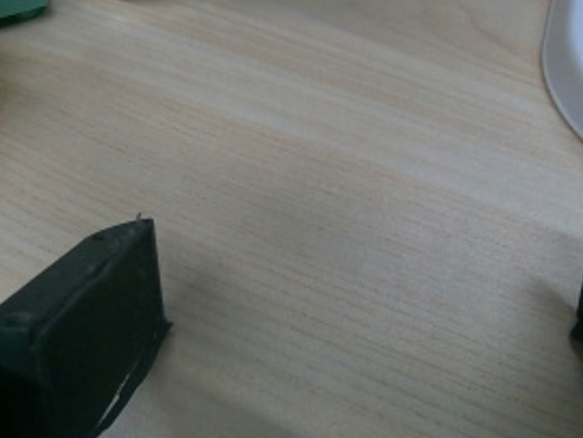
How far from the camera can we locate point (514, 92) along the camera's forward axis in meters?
0.122

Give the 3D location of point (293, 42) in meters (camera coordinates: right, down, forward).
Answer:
(0.001, -0.051, 0.135)

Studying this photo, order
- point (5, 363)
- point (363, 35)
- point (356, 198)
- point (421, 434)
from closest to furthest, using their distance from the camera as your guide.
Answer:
1. point (5, 363)
2. point (421, 434)
3. point (356, 198)
4. point (363, 35)

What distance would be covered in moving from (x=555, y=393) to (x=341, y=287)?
1.83 inches

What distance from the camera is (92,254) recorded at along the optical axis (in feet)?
0.226

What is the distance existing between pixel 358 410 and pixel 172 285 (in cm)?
4.7

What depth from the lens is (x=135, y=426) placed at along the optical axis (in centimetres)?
9.2

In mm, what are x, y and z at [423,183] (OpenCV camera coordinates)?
(32, -9, 111)

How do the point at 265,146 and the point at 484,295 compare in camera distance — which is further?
the point at 265,146

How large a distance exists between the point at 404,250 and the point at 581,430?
4.8cm

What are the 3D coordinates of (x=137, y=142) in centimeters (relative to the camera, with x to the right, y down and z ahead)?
(-3.9, -2.0, 12.3)

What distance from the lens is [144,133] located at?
0.124 meters

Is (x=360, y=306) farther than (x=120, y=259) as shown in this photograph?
Yes

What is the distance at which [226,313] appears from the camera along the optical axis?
3.97 inches

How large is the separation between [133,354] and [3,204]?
6.7cm

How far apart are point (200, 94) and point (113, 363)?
8.1 cm

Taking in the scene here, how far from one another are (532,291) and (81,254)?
0.283 feet

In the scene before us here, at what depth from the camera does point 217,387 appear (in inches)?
3.71

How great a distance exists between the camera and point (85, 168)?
12.1 cm

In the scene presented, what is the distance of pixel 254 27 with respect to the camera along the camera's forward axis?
5.48 inches

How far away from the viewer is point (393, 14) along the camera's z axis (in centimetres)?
13.8

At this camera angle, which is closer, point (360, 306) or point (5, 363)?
point (5, 363)

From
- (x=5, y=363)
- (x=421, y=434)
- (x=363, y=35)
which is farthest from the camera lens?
(x=363, y=35)
